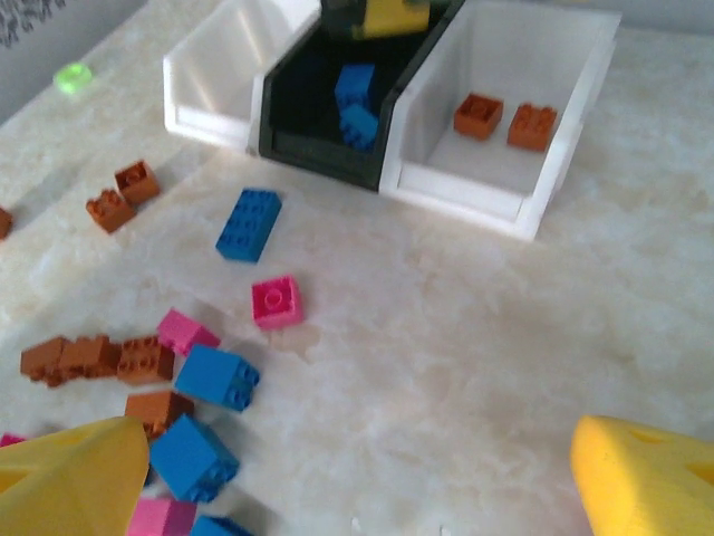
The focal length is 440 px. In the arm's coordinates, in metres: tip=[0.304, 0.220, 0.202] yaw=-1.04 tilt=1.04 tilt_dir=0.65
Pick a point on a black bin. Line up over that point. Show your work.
Black bin: at (325, 112)
Going straight down, the gripper lands at: (422, 512)
Error right in the picture: about -0.065 m
Error up in the picture: about 0.351 m
Picture right, in the arm's axes = (cos(yaw), sin(yaw)) = (cos(-1.04), sin(-1.04)) = (0.506, -0.862)
Picture up, in the arm's axes = (-sin(yaw), cos(yaw)) = (0.862, 0.506)
Move = error right * picture right + error up * picture up = -0.065 * (0.506, -0.862) + 0.351 * (0.862, 0.506) = (0.270, 0.234) m
Goal = tip + move = (0.304, 0.220) + (0.270, 0.234) = (0.574, 0.454) m
Distance to move = sqrt(0.270^2 + 0.234^2) = 0.357 m
Lined up before moving (within 0.02 m)? 0.357 >= 0.02, so no
